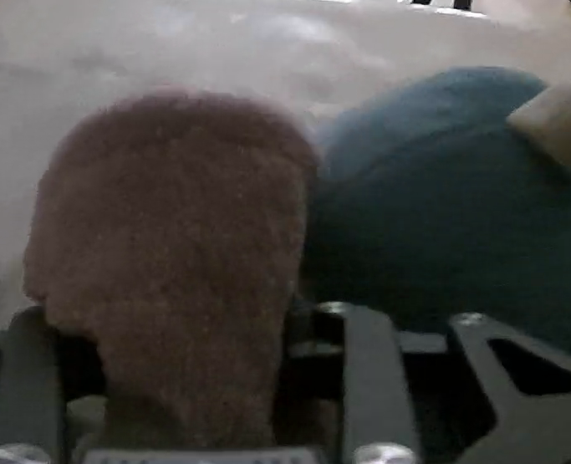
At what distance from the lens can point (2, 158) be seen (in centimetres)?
26.8

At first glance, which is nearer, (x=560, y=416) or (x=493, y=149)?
(x=560, y=416)

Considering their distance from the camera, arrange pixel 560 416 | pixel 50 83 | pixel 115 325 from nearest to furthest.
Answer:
pixel 560 416
pixel 115 325
pixel 50 83

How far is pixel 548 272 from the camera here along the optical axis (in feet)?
0.56

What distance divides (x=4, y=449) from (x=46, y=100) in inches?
10.75

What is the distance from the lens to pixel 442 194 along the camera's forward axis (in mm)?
168

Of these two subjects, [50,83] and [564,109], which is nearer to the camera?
[564,109]

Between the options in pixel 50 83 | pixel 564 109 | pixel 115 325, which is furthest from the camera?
pixel 50 83

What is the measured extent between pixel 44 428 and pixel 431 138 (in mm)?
133

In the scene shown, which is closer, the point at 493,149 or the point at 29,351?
the point at 29,351

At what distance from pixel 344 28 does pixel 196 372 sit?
0.38m

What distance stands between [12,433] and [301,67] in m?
0.34

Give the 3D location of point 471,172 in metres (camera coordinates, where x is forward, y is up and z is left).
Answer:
(0.168, 0.015, -0.052)

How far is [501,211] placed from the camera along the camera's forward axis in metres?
0.17

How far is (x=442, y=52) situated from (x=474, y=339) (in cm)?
38.5

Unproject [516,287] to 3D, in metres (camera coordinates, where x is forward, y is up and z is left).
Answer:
(0.171, -0.017, -0.066)

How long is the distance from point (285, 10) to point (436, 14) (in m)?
0.14

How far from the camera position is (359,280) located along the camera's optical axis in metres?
0.17

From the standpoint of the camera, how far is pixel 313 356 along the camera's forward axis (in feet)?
0.35

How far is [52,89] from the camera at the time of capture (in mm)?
311

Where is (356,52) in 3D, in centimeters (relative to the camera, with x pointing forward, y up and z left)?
(40.9, 12.0, -5.0)

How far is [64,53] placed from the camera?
33.8 cm

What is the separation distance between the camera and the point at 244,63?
36.8 cm
